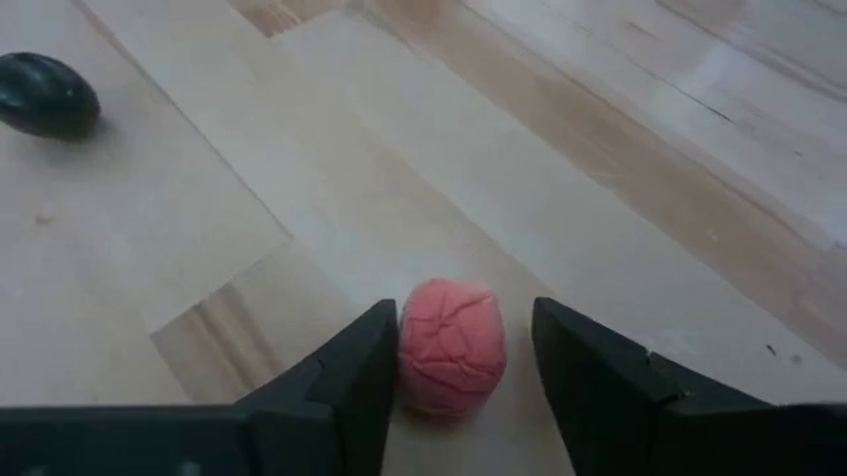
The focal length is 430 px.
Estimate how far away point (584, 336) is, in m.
0.081
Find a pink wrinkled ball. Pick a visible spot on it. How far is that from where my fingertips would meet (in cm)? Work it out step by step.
Where the fingertips would meet: at (466, 314), depth ≈ 10.9 cm
Pink wrinkled ball: at (451, 347), depth ≈ 9.1 cm
Ahead = object depth − fingertip depth = 9.1 − 10.9 = -1.8 cm
Right of the fingertips ≈ -0.5 cm
Down from the fingertips ≈ 0.4 cm
Straight-line distance = √(ahead² + right² + down²) = √((-1.8)² + (-0.5)² + 0.4²) = 1.9 cm
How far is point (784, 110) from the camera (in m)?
0.172
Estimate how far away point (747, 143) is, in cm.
16.1
